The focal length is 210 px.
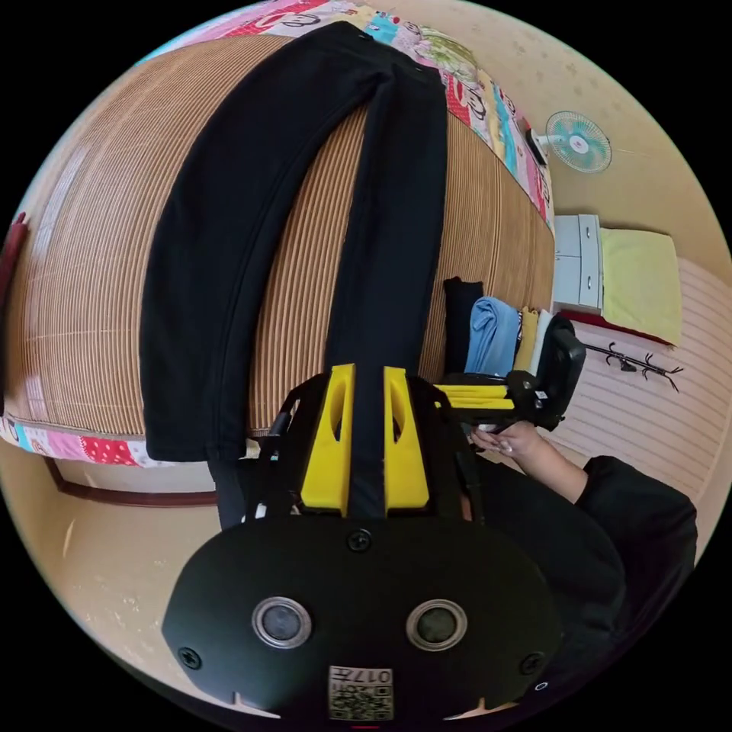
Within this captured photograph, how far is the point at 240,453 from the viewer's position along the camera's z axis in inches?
8.21
